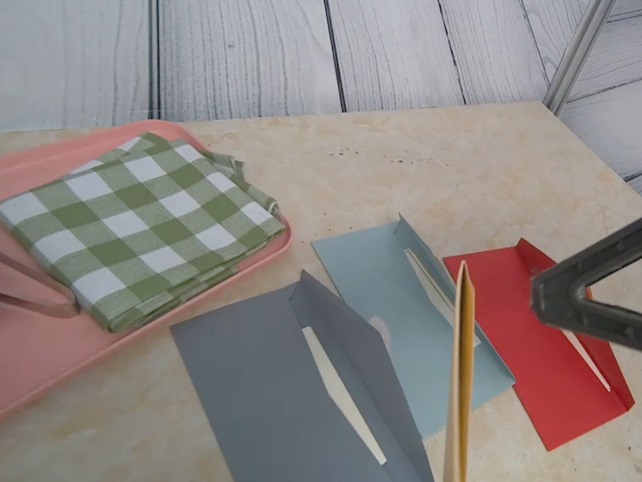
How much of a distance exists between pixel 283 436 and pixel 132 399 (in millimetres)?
105

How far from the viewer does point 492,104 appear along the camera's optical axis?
28.49 inches

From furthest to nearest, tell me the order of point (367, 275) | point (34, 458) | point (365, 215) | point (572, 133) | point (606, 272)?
point (572, 133), point (365, 215), point (367, 275), point (34, 458), point (606, 272)

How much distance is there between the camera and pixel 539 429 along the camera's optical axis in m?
0.331

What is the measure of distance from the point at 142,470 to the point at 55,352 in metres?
0.102

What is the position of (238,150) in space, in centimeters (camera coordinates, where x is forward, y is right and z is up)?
(53.5, -8.4, 9.4)

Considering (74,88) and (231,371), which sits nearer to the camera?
(231,371)

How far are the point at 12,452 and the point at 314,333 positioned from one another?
0.197 metres

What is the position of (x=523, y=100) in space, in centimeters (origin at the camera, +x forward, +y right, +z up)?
(76.6, 39.1, 25.7)

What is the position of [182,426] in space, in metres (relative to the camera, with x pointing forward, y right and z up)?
(0.325, -0.091, -0.122)

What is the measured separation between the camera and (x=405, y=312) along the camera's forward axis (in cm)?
40.6

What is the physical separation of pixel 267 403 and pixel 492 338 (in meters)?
0.214

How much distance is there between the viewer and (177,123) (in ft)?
1.794

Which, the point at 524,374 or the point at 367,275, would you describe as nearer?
the point at 524,374

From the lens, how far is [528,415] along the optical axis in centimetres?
34.0

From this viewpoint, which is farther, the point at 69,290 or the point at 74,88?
the point at 74,88

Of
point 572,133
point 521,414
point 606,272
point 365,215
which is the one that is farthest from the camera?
point 572,133

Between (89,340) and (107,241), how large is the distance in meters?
0.081

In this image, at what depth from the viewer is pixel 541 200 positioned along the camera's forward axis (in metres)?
0.561

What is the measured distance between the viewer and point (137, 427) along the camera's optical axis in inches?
12.70

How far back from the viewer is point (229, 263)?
409mm

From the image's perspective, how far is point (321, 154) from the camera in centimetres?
55.5

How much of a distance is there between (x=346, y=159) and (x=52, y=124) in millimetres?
293
